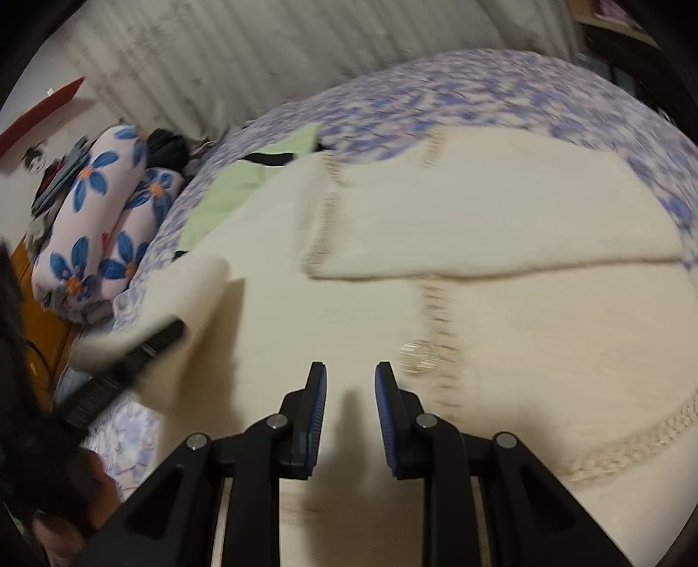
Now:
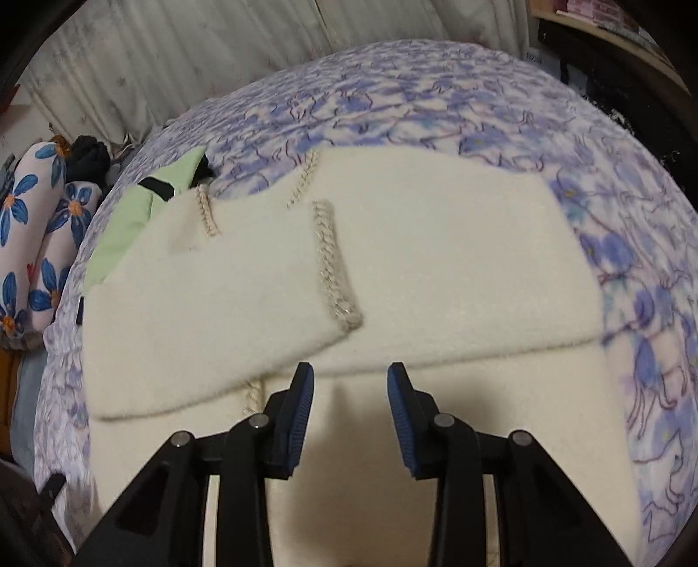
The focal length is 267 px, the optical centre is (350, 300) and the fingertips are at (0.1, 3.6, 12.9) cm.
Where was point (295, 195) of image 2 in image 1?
[427, 158]
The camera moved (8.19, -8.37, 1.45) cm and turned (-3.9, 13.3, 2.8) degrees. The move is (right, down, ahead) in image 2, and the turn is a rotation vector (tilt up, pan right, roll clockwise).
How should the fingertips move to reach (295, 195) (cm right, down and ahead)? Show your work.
Match in image 1: (427, 158)
Lens distortion: too large to triangulate
Depth by eye: about 27.7 cm
Right of the camera: about -6.1 cm
Down from the camera: about -11.7 cm
From the fingertips = (right, down, depth) - fingertips = (-6.1, -11.7, 27.7) - (0.1, 3.6, 12.9) = (-6.2, -15.3, 14.8) cm
Would the fingertips close on that exact spot? no
